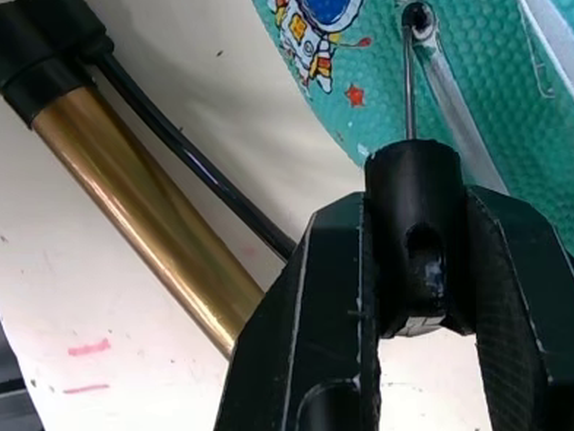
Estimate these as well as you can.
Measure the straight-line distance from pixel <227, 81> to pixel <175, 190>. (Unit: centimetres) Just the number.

4.8

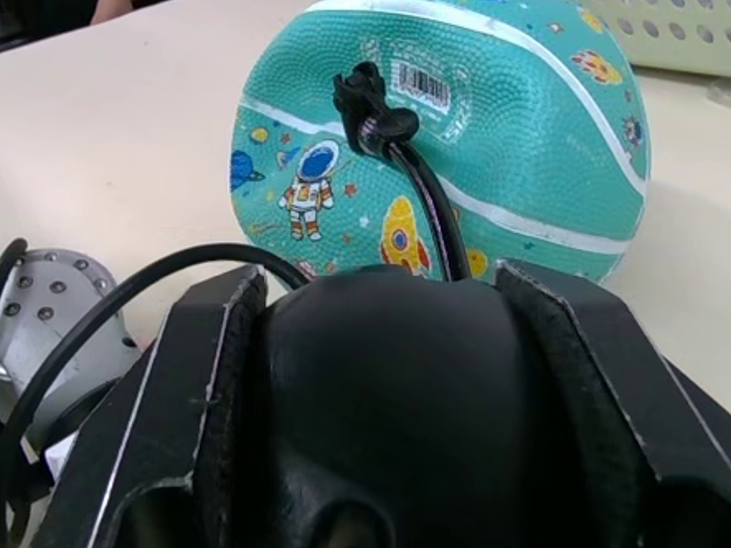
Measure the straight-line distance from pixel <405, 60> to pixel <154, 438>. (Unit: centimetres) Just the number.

21.5

